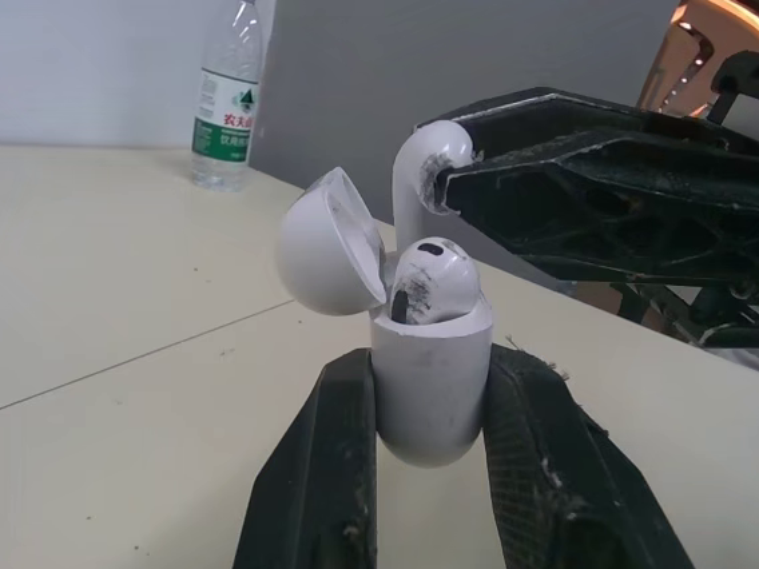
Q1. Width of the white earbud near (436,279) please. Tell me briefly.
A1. Probably around 1.3 centimetres.

